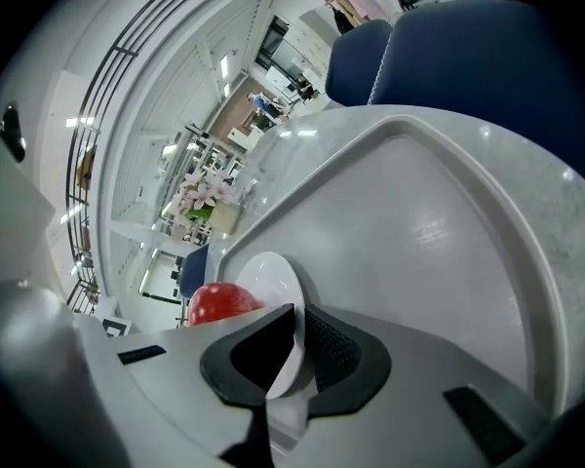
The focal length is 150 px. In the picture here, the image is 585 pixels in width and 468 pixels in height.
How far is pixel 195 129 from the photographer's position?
1623mm

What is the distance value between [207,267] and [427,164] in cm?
70.2

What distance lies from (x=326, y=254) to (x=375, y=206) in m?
0.059

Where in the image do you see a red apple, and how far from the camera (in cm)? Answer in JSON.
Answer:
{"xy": [220, 301], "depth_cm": 13.2}

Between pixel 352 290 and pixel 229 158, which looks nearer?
pixel 352 290

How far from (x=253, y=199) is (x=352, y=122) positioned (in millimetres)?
288

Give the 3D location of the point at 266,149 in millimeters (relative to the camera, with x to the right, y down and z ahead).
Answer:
(-99, -316, 508)

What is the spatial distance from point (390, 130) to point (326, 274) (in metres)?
0.147

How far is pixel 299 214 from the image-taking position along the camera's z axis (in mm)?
176

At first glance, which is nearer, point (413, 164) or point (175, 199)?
point (413, 164)

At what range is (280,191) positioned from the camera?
0.276 meters

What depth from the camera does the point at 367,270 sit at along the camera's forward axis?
0.096 meters

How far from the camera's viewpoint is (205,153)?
190.8 centimetres

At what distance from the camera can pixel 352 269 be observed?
105 mm

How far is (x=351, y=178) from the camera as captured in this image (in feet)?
0.432

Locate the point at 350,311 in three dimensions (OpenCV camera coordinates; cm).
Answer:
(4.1, 5.6, 9.4)

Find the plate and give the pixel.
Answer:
(264, 274)

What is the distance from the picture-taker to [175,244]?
92.87 inches

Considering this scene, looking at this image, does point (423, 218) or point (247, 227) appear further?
point (247, 227)

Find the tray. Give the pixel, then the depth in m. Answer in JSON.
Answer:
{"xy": [425, 225], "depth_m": 0.074}
